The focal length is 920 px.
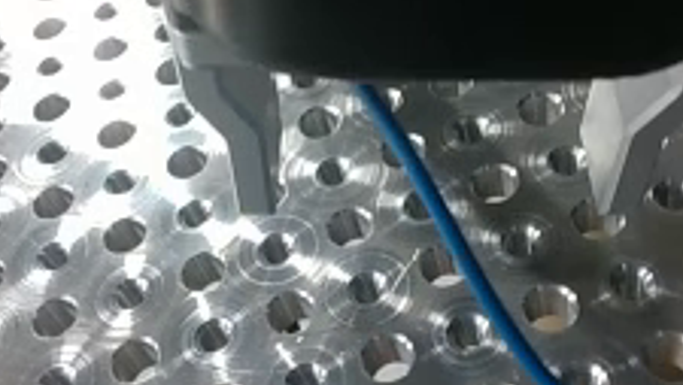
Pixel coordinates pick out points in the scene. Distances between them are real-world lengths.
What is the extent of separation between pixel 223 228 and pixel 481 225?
0.164 feet

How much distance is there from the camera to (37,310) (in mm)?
177

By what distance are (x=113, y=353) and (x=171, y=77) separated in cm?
7.0

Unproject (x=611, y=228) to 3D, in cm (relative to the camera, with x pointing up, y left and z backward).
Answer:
(-0.6, -4.8, -16.3)

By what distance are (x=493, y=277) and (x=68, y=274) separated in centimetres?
8.2

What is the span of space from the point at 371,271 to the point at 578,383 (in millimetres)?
41

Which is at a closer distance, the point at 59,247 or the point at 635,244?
the point at 635,244

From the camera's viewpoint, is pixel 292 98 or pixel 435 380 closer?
pixel 435 380

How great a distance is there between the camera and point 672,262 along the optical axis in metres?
0.156

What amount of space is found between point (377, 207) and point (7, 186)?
8.1 cm

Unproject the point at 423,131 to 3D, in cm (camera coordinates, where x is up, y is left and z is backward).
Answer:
(1.2, -1.6, -18.5)

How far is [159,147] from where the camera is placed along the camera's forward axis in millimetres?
197

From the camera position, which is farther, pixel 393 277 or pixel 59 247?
pixel 59 247

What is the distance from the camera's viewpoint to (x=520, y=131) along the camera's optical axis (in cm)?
17.9

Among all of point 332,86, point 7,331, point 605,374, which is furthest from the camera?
point 332,86

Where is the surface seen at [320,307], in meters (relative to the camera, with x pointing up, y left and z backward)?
(-0.020, 0.004, -0.164)

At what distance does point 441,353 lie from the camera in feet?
0.506

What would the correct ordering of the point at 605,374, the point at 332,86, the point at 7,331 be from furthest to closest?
the point at 332,86, the point at 7,331, the point at 605,374

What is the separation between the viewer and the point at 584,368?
0.485 feet

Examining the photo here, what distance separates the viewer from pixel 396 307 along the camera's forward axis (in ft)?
0.530

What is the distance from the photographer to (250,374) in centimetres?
15.9

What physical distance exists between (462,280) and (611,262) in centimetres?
2.6

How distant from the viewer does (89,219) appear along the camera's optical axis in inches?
7.41
